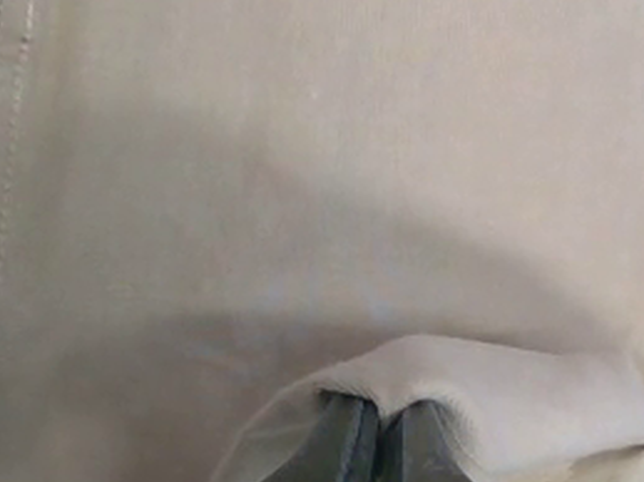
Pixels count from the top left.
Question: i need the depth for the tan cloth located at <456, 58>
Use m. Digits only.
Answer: 0.284

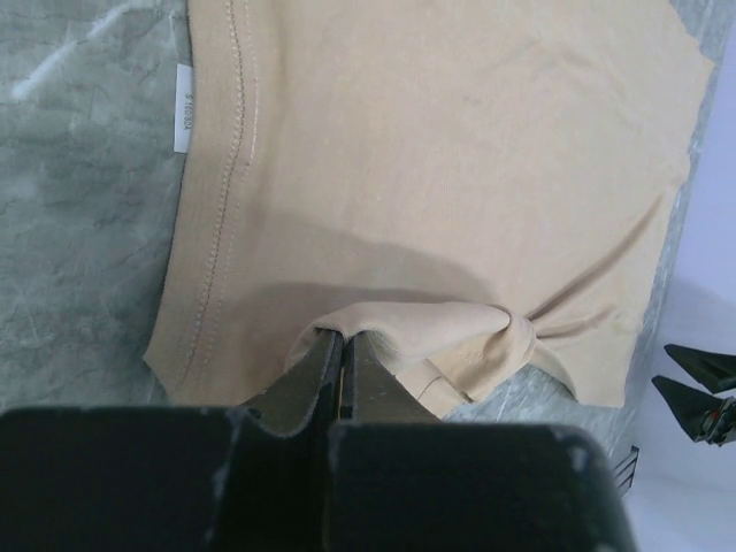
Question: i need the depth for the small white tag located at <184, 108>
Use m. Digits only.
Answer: 0.162

